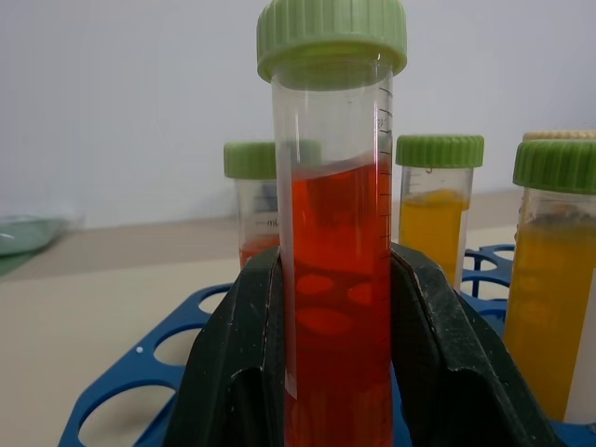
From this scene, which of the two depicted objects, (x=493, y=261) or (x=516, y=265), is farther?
(x=493, y=261)

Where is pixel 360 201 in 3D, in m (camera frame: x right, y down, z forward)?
(0.014, -0.005, 0.079)

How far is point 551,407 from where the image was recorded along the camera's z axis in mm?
99

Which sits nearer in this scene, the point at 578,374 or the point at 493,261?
the point at 578,374

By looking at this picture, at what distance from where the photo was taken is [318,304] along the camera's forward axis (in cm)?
8.2

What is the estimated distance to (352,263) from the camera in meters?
0.08

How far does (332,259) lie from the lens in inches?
3.16

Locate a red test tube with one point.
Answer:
(335,242)

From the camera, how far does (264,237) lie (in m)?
0.12

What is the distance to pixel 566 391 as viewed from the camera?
0.315ft

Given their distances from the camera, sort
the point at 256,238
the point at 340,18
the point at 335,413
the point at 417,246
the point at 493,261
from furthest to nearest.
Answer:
the point at 493,261
the point at 417,246
the point at 256,238
the point at 335,413
the point at 340,18

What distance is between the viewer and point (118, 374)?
117 millimetres

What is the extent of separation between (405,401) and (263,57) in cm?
7.7

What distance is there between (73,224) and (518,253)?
0.55 m

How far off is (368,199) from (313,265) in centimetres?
1.9

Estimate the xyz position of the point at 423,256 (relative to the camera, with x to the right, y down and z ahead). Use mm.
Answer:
(29, 7, 84)

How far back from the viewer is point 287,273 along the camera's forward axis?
0.09 metres
